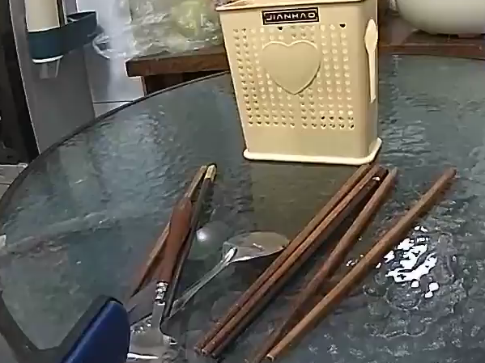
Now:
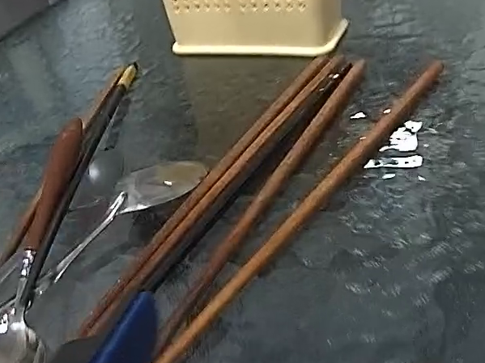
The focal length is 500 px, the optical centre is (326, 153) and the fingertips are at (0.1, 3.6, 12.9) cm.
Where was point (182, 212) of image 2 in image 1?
[277, 263]
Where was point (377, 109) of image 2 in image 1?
[409, 201]
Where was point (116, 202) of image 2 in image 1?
[229, 253]
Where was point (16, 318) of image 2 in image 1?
[154, 329]
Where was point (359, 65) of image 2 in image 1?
[394, 172]
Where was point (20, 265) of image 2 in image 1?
[154, 293]
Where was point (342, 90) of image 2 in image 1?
[384, 187]
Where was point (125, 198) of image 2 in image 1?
[235, 251]
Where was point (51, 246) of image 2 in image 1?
[179, 282]
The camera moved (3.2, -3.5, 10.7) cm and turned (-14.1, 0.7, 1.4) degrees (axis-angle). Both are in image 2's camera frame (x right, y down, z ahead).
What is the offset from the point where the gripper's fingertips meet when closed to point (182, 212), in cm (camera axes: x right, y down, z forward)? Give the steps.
Match in image 1: (277, 263)
Lens distortion: small
Corrected for the turn = (277, 263) rotated by (14.1, -0.7, -1.4) degrees = (273, 139)
Shift in x = 273 − 182 = 91 px
Pixels from centre = 273 − 326 = -53 px
Depth = (focal length × move right − pixels from centre × move ahead) / shift = (500 × 3.2 − (-53) × 10.7) / 91 = (1600 − (-567.1)) / 91 = 2167.1 / 91 = 23.8 cm
Right of the camera ≈ -7.1 cm
Down from the camera ≈ 2.9 cm
Offset = (right, down, depth) − fingertips = (-7.1, 2.9, 23.8) − (0.1, 3.6, 12.9) = (-7.2, -0.7, 10.9) cm
If I closed now, would that point be between the fingertips? no
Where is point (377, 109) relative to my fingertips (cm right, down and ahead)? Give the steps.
Match in image 1: (409, 201)
Lens distortion: too large to triangulate
Estimated depth ≈ 29.5 cm
Right of the camera = (x − centre x) × depth / focal length = (377 − 326) × 29.5 / 500 = 3.0 cm
Down from the camera = (y − centre y) × depth / focal length = (109 − 153) × 29.5 / 500 = -2.6 cm
Offset = (right, down, depth) − fingertips = (3.0, -2.6, 29.5) − (0.1, 3.6, 12.9) = (2.9, -6.2, 16.6) cm
If I closed now, would that point be between the fingertips? no
